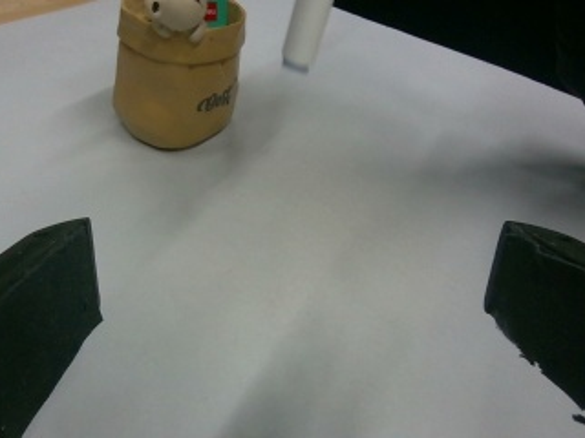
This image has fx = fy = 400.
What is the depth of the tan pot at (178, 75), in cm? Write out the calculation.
True size ≈ 7.3 cm
Opposite edges: (117, 68), (236, 78)
Size in pixels = √((236 − 117)² + (78 − 68)²) = 119 px
Depth = focal length × true size / size in pixels = 400 × 7.3 / 119 = 24.5 cm
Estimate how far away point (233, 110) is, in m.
0.285
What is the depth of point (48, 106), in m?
0.275
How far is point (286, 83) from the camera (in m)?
0.352
